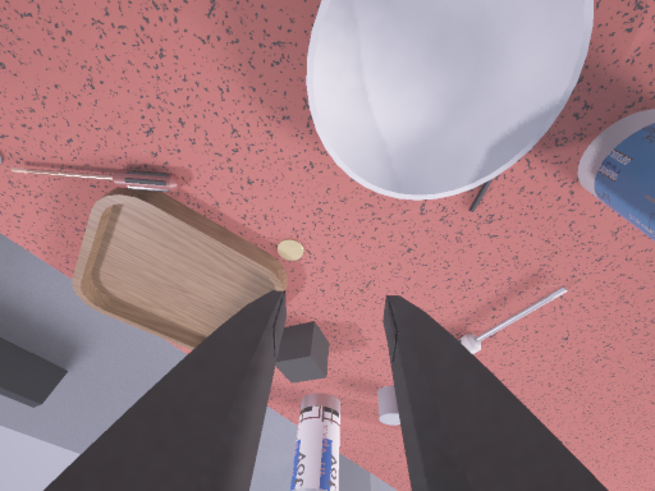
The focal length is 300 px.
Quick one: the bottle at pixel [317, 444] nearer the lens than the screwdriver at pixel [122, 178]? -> no
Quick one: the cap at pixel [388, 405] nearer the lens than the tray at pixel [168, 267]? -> no
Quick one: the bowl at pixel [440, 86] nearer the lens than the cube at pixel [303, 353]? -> yes
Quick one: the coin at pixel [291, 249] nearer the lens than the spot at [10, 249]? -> yes
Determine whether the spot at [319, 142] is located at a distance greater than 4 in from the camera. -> yes
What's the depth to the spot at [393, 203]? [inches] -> 7.7 in
